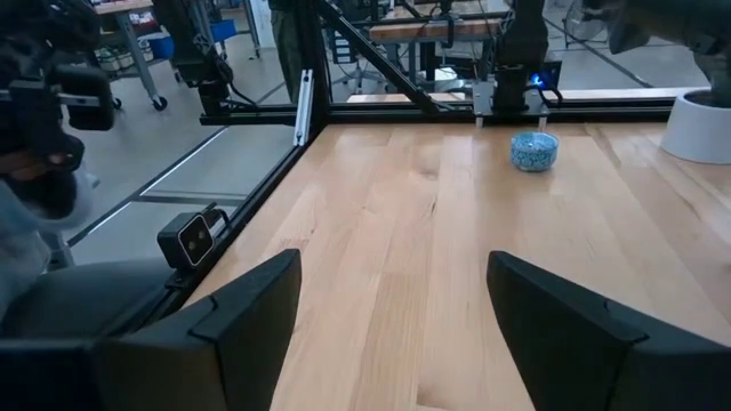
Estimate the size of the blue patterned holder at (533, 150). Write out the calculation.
True span ≈ 5.8 cm
Edge pixels: (511, 151), (556, 151)
Span in pixels = 556 − 511 = 45 px
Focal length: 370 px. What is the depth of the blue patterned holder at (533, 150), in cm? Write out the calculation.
Distance = focal length × true span ÷ span in pixels = 370 × 5.8 ÷ 45 = 47.7 cm
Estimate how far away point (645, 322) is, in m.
0.064
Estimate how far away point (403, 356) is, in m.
0.289
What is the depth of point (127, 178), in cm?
257.4
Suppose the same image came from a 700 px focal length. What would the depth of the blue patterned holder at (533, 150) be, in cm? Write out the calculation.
Distance = focal length × true span ÷ span in pixels = 700 × 5.8 ÷ 45 = 90.2 cm
